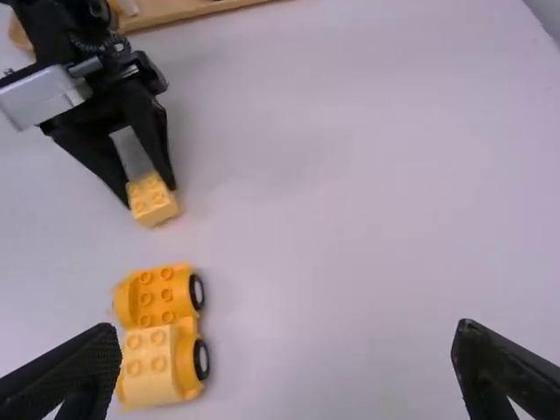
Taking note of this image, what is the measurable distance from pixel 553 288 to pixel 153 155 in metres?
0.317

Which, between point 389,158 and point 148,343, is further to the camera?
point 389,158

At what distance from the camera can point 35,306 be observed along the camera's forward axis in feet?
0.930

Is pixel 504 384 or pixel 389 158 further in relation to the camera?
pixel 389 158

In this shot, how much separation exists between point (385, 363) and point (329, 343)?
41mm

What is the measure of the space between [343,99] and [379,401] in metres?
0.261

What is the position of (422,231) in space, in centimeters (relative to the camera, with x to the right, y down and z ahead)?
(11.5, 1.7, 27.8)

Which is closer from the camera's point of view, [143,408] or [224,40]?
[143,408]

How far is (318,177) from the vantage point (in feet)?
1.007

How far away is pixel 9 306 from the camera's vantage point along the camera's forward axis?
0.937ft

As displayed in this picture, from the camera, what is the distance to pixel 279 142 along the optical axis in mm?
326

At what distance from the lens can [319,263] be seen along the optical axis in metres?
0.275

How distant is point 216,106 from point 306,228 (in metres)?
0.161

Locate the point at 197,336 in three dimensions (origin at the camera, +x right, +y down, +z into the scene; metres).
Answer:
(-0.057, 0.088, 0.241)

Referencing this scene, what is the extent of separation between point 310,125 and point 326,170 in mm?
52

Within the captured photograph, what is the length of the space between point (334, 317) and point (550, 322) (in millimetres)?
152

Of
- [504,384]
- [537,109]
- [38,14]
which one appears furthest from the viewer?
[537,109]

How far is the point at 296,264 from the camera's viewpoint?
0.277 m

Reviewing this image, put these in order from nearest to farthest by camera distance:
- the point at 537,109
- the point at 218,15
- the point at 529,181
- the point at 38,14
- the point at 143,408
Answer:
the point at 38,14 < the point at 143,408 < the point at 529,181 < the point at 537,109 < the point at 218,15

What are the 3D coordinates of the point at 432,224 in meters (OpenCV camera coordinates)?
(0.123, 0.011, 0.279)

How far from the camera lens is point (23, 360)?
267mm

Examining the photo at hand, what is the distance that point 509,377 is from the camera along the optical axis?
71 mm

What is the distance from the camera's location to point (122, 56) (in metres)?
0.252
